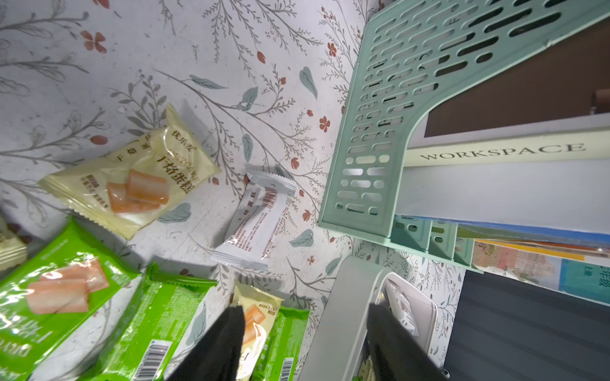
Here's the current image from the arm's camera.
[request] Measure the straight-line distance from the packet at <401, 308> to pixel <200, 164>.
[reply] 331 mm
[request] Determine the additional camera distance of the packet at <401, 308> over pixel <555, 155>.
[reply] 180 mm
[request] which of pixel <372, 218> and pixel <154, 39> does the camera see from farther away
[reply] Pixel <372, 218>
